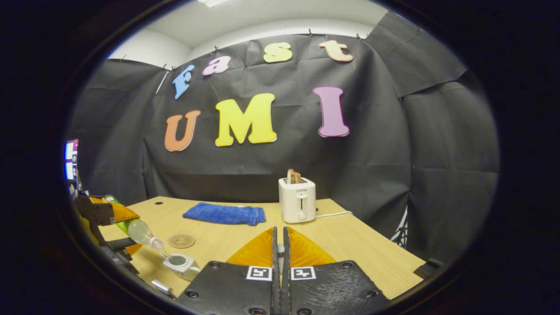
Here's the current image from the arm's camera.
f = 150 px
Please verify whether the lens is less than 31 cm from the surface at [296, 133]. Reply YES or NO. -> NO.
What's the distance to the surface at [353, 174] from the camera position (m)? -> 0.689 m.
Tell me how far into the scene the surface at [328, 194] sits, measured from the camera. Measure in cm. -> 75.9 cm.
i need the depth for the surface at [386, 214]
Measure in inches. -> 23.7 in.
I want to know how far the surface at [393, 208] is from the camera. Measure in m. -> 0.587 m.
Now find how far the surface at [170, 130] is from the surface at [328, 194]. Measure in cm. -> 116.3 cm.
